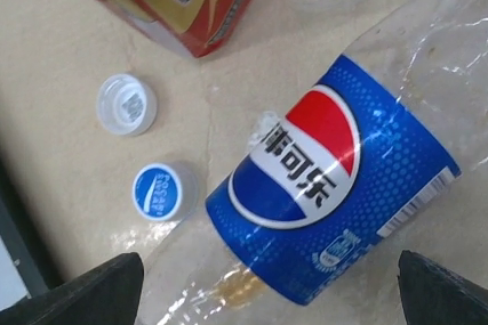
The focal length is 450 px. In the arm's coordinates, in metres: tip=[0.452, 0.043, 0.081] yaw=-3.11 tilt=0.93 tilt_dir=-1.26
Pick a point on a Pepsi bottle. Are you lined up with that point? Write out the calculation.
Pepsi bottle: at (439, 86)
Where the gripper would land, going straight down: (276, 261)
Error right in the image ≈ 0.054 m
Error up in the image ≈ 0.057 m
Image right, in the arm's axes = (cos(yaw), sin(yaw)) = (cos(-3.11), sin(-3.11)) = (-1.000, -0.032)
Image up, in the arm's axes = (-sin(yaw), cos(yaw)) = (0.032, -1.000)
Move = error right * image right + error up * image up = 0.054 * (-1.000, -0.032) + 0.057 * (0.032, -1.000) = (-0.052, -0.059) m
Target = tip + move = (0.452, 0.043) + (-0.052, -0.059) = (0.400, -0.016) m
Distance to move = sqrt((-0.052)^2 + (-0.059)^2) = 0.079 m
Lined up (within 0.02 m)? 0.079 >= 0.02, so no
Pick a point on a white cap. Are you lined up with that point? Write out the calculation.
White cap: at (127, 100)
Where the gripper would land, going straight down: (276, 261)
Error right in the image ≈ -0.097 m
Error up in the image ≈ 0.074 m
Image right, in the arm's axes = (cos(yaw), sin(yaw)) = (cos(-3.11), sin(-3.11)) = (-1.000, -0.032)
Image up, in the arm's axes = (-sin(yaw), cos(yaw)) = (0.032, -1.000)
Move = error right * image right + error up * image up = -0.097 * (-1.000, -0.032) + 0.074 * (0.032, -1.000) = (0.099, -0.071) m
Target = tip + move = (0.452, 0.043) + (0.099, -0.071) = (0.551, -0.028) m
Distance to move = sqrt(0.099^2 + (-0.071)^2) = 0.122 m
Lined up (within 0.02 m)? 0.122 >= 0.02, so no
